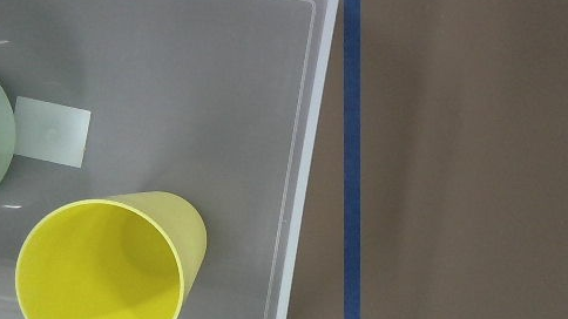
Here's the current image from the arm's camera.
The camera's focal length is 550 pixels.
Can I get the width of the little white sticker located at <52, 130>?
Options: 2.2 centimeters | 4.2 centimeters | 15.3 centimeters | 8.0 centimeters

4.2 centimeters

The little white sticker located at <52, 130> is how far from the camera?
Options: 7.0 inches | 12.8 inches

12.8 inches

